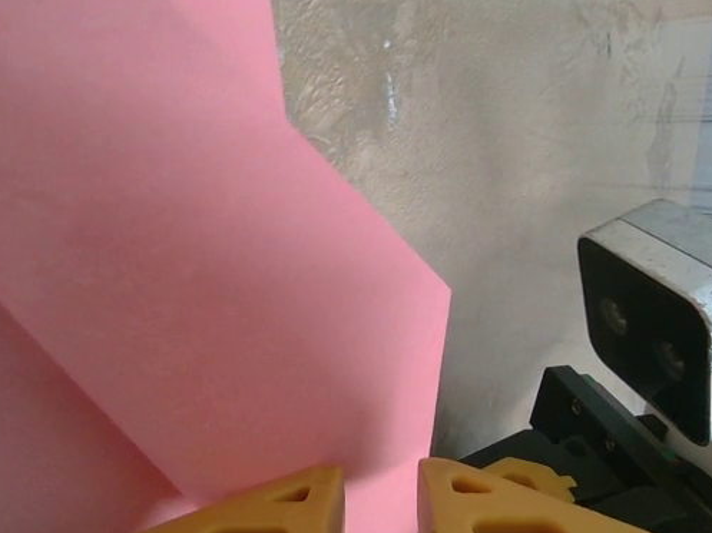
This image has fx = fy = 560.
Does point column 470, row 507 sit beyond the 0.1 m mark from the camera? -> nope
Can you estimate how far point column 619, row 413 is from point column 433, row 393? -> 0.074 m
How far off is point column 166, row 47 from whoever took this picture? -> 0.066 m
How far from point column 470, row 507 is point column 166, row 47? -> 0.068 m
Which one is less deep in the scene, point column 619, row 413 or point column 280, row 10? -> point column 280, row 10
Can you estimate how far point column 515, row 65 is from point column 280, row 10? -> 0.105 m
